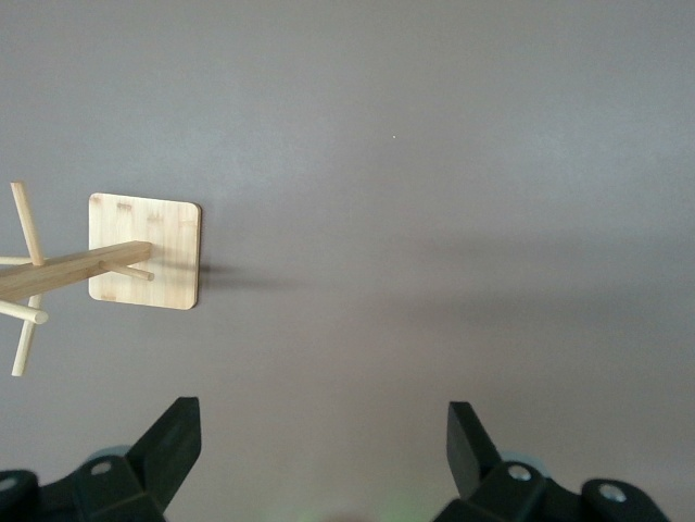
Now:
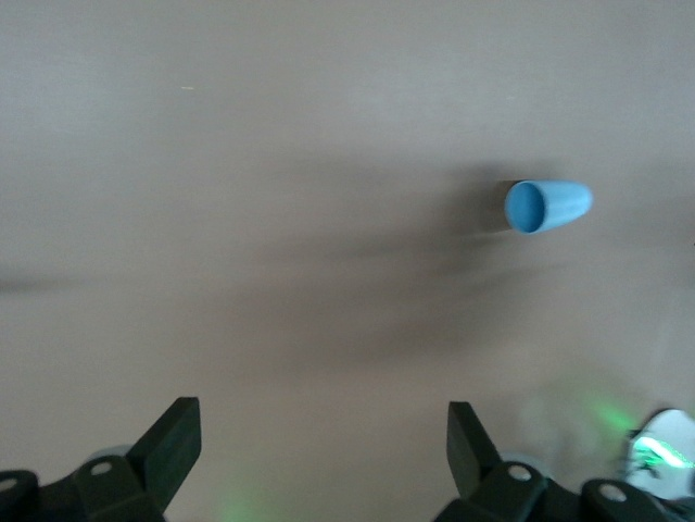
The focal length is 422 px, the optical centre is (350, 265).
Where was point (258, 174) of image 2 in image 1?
[445, 202]
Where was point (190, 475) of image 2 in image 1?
[363, 466]
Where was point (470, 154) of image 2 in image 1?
[651, 186]
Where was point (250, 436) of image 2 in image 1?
[418, 440]
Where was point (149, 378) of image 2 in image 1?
[341, 370]
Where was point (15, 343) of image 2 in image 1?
[255, 325]
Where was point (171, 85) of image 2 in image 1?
[383, 133]
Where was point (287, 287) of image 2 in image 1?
[462, 303]
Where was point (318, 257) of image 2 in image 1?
[492, 277]
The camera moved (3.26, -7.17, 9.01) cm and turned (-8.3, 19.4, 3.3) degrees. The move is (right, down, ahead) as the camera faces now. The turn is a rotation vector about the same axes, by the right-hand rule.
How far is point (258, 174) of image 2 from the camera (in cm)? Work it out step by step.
In image 1: (445, 202)
Lens distortion: small
Without the rotation = (445, 202) rotated by (8.3, -19.4, -3.3) degrees = (295, 137)
Disparity in x = 295 - 258 = 37 px
Pixels from centre = 295 - 350 = -55 px
Depth = (focal length × move right - pixels from centre × move ahead) / disparity = (422 × 3.26 - (-55) × 9.01) / 37 = (1375.72 - (-495.55)) / 37 = 1871.27 / 37 = 50.6 cm
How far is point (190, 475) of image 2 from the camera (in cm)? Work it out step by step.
In image 1: (363, 466)
Lens distortion: small
Without the rotation = (363, 466) rotated by (8.3, -19.4, -3.3) degrees = (229, 405)
Disparity in y = 405 - 475 = -70 px
Pixels from centre = 405 - 265 = 140 px
Depth = (focal length × move down - pixels from centre × move ahead) / disparity = (422 × (-7.17) - 140 × 9.01) / (-70) = (-3025.74 - 1261.4) / (-70) = -4287.14 / (-70) = 61.2 cm
